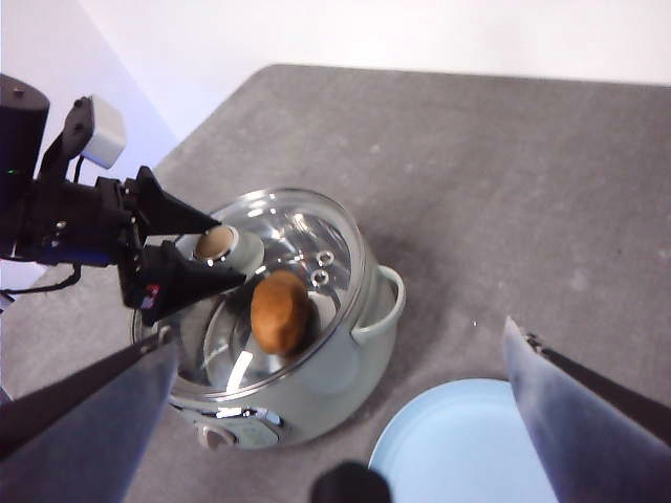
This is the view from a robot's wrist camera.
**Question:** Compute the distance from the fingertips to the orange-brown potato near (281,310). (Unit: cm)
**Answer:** Something like 32.9 centimeters.

